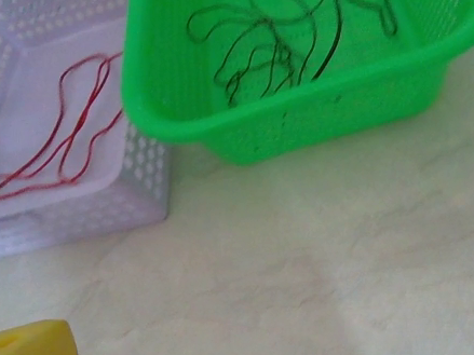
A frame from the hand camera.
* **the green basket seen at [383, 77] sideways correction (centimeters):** 6.0 right
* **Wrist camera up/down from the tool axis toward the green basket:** up
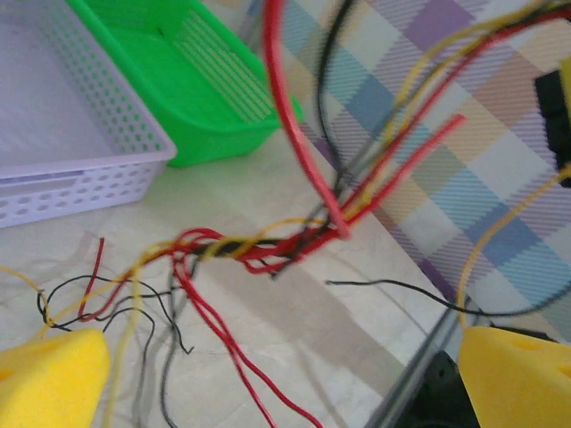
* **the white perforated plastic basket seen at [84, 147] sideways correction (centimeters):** 21.7 left
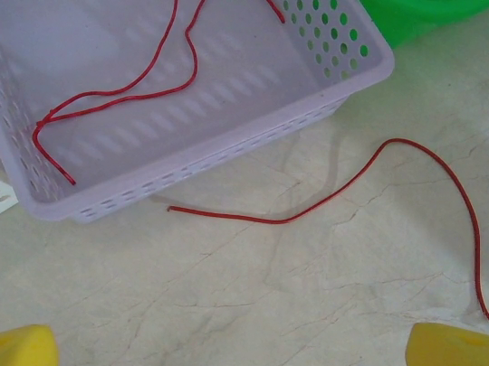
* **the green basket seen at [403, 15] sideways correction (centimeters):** 12.0 right
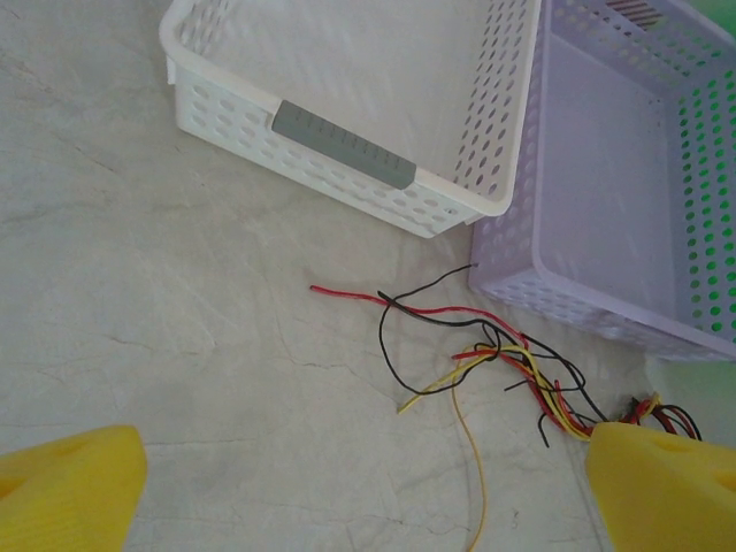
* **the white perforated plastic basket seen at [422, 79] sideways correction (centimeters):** 5.1 right
